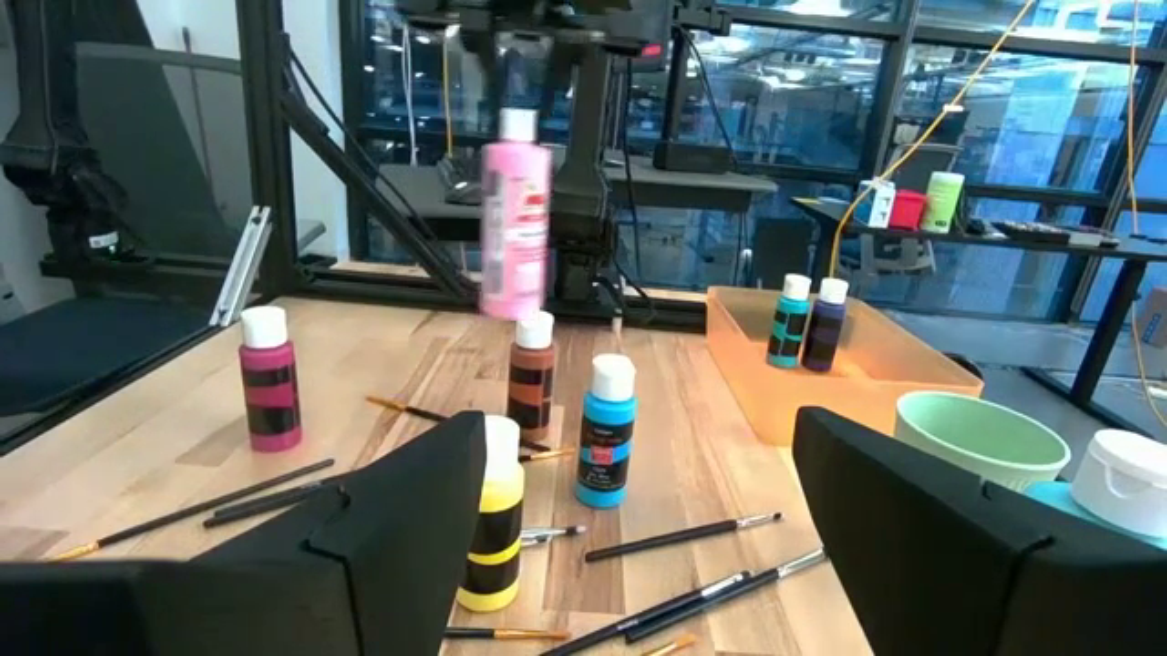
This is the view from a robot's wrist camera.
### From the middle of the image, which direction, left or right, should a sideways sweep go so that it reaches the border having never met the green cup?
Left.

### Suppose this photo were printed on window glass so it reads correctly from indoors. Seen from outdoors, is the yellow bottle near [487, 589] to the left or right of the green cup?
Right.

### Suppose a leash fixed at the camera lets a toy go as far as the tall pink bottle near [516, 161] at most. Could the toy get to the yellow bottle near [487, 589]?
Yes.

### If depth is the z coordinate along the optical axis, pointing away from the lens, is the depth of the tall pink bottle near [516, 161] higher than that of the yellow bottle near [487, 589]?
Yes.

